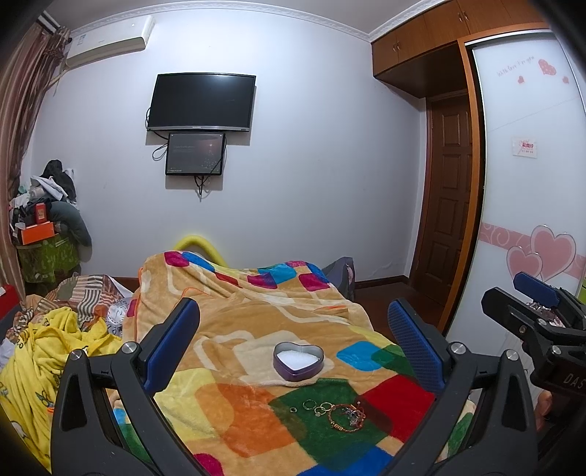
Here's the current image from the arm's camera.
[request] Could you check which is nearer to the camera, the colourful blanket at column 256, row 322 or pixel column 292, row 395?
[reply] pixel column 292, row 395
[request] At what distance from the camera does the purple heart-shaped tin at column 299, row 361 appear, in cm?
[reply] 40.1
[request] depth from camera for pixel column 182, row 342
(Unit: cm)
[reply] 8.5
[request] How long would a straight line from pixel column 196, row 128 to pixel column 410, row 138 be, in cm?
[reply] 196.2
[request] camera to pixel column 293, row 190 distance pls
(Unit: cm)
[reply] 166.6
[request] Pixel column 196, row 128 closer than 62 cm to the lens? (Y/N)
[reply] N
